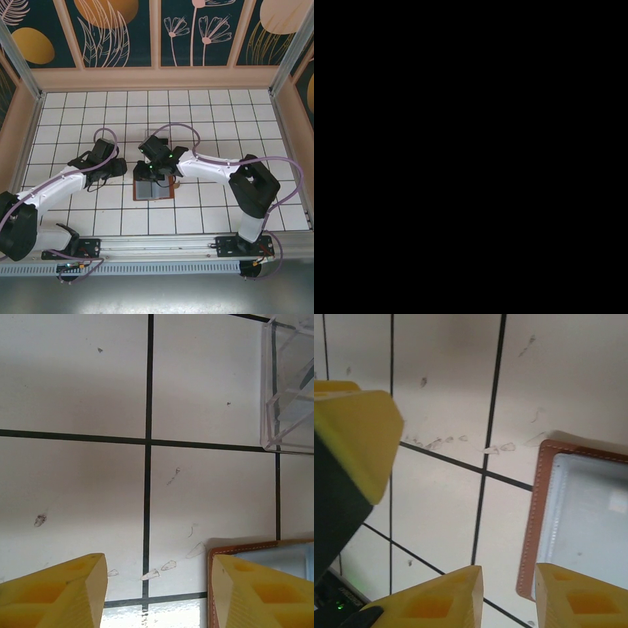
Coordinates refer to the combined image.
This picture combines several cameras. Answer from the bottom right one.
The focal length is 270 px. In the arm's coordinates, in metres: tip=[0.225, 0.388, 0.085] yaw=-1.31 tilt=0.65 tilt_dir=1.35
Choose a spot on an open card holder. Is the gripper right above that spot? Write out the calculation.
Open card holder: at (611, 518)
Spot straight below the gripper: (572, 525)
Error right in the picture ≈ 0.020 m
Error up in the picture ≈ 0.008 m
Picture right, in the arm's axes = (cos(yaw), sin(yaw)) = (cos(-1.31), sin(-1.31)) = (0.258, -0.966)
Picture up, in the arm's axes = (-sin(yaw), cos(yaw)) = (0.966, 0.258)
Move = error right × picture right + error up × picture up = 0.020 × (0.258, -0.966) + 0.008 × (0.966, 0.258) = (0.013, -0.017) m
New position = tip + move = (0.225, 0.388) + (0.013, -0.017) = (0.238, 0.371) m
Distance to move = √(0.013² + (-0.017)²) = 0.021 m
Lined up (within 0.02 m)? 0.021 ≥ 0.02, so no
